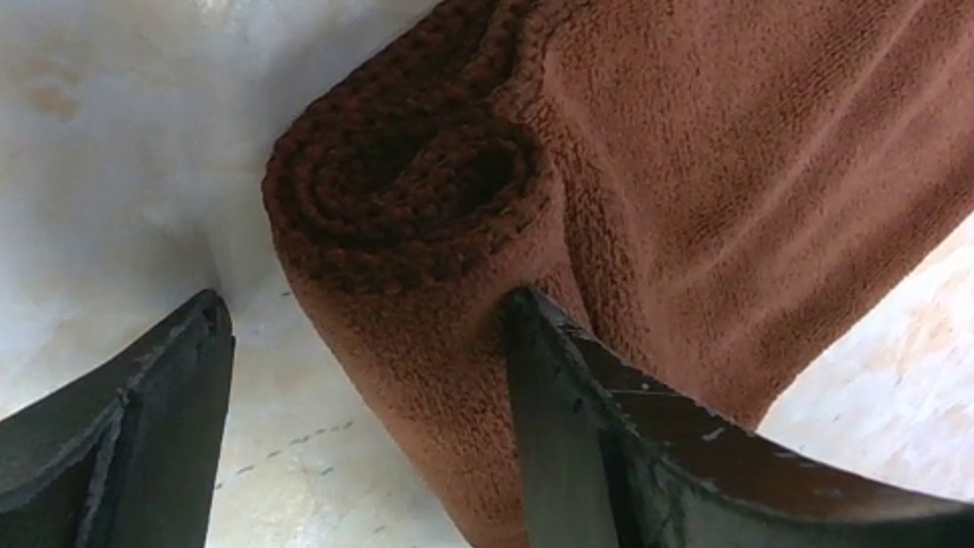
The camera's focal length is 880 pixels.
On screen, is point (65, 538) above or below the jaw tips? In the photo, point (65, 538) is below the jaw tips.
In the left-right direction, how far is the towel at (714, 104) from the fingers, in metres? Probably 0.070 m to the right.
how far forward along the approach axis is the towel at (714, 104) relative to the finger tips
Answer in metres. Approximately 0.045 m.
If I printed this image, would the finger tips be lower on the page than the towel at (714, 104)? Yes.
